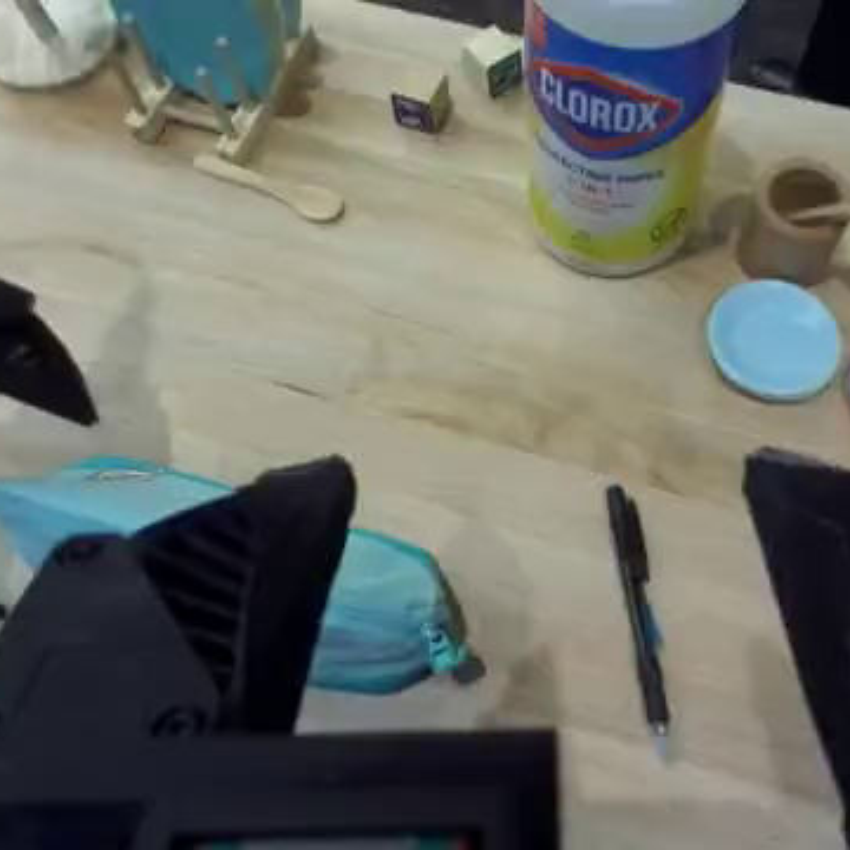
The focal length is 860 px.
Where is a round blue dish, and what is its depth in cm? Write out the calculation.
Pixel: (773, 329)
Edge pixels: (709, 340), (839, 340)
Apparent size = 839 − 709 = 130 px
Physical size ≈ 7.7 cm
Distance from the camera = focal length × physical size ÷ apparent size = 860 × 7.7 ÷ 130 = 50.9 cm
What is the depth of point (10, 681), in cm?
11.7
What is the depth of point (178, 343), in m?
0.532
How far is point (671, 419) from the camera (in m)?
0.510
